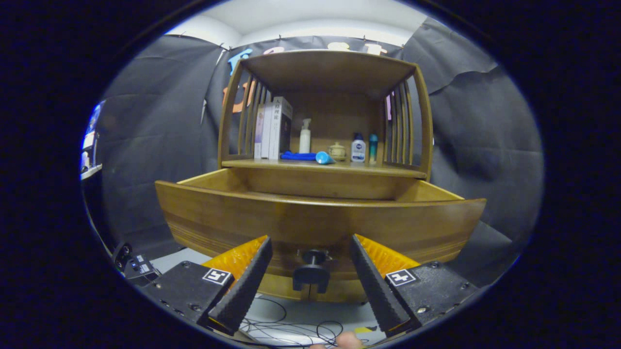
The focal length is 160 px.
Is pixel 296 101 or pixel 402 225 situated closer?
pixel 402 225

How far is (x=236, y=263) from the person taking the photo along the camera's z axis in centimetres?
8.3

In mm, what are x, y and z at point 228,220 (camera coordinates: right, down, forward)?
(-93, 54, 144)

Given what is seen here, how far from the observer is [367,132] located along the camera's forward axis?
2.065 ft

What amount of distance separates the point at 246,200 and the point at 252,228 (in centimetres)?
3.5

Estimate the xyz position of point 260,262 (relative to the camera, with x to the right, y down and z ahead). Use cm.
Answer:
(-4.2, 7.7, 9.9)

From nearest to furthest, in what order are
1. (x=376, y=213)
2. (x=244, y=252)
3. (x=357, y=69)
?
(x=244, y=252)
(x=376, y=213)
(x=357, y=69)

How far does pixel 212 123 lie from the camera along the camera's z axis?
2.922ft

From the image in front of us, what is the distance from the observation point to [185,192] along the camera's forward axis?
0.460ft

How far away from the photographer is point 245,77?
2.774 ft

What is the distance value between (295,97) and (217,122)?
637mm

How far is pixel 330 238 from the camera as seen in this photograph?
0.144 metres

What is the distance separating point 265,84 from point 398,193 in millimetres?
676

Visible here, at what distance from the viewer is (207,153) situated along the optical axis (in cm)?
91.6

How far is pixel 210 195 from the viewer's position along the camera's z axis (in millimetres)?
139

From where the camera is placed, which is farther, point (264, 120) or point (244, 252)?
point (264, 120)

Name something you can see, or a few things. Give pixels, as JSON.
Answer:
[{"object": "knob", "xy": [313, 271]}]

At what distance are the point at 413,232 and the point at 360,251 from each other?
80mm
